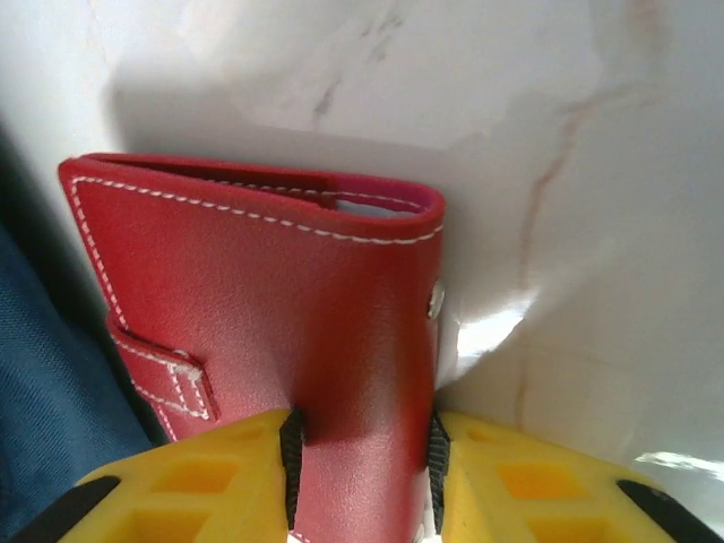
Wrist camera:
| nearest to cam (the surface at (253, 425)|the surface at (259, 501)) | The surface at (259, 501) |
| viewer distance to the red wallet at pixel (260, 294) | 79 millimetres |
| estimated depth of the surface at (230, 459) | 71 millimetres |
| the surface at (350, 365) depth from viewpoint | 77 millimetres |
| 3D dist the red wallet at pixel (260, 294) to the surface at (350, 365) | 20 millimetres |
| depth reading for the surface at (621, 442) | 73 millimetres |
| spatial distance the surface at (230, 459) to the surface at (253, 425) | 10 millimetres |
